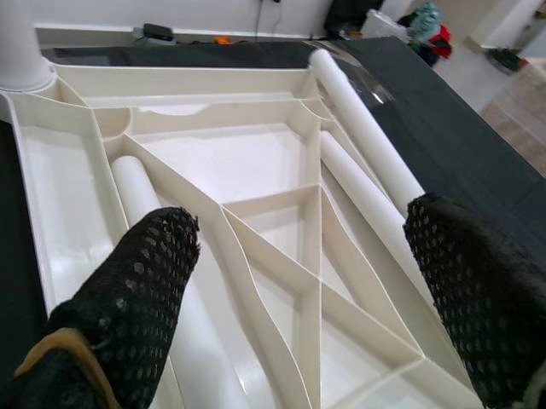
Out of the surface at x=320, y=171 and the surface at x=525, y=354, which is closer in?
surface at x=525, y=354

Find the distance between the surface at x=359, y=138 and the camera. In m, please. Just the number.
0.338

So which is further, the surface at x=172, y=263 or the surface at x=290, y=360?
surface at x=290, y=360

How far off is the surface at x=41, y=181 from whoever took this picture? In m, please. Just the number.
0.215

